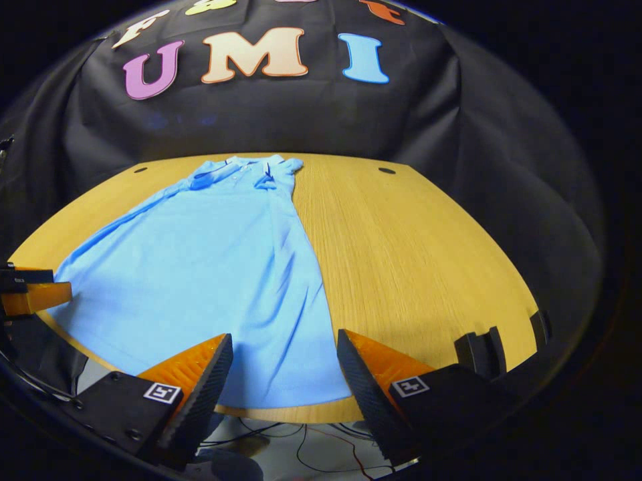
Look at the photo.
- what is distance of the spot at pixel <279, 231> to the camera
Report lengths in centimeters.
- 28.5 cm
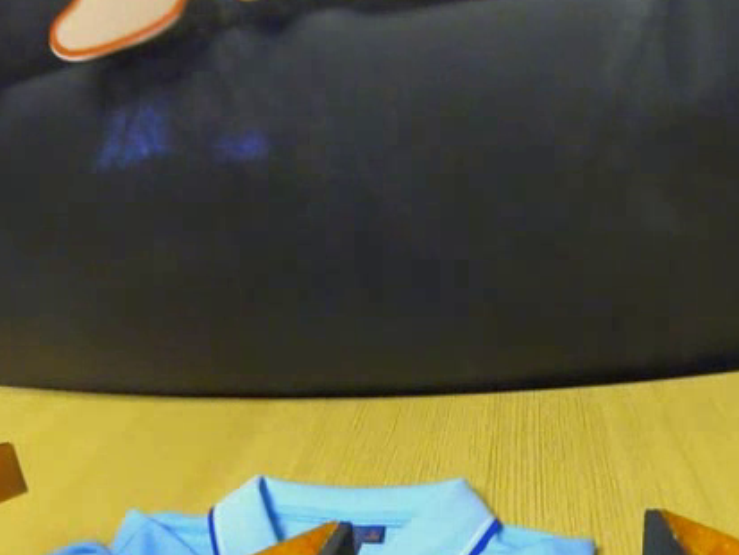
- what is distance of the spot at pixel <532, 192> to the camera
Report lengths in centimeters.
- 35.5 cm
